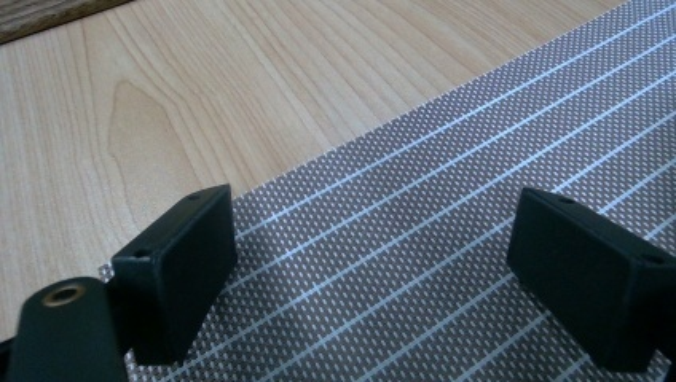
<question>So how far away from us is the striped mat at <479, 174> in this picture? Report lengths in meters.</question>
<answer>0.115 meters</answer>
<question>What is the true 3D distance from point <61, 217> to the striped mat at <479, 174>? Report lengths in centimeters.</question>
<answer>13.5 centimeters</answer>
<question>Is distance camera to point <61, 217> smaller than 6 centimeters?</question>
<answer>no</answer>
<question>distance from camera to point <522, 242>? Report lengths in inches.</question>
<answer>3.3 inches</answer>
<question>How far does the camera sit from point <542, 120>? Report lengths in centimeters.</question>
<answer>12.5 centimeters</answer>
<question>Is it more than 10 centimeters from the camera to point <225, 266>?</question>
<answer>no</answer>
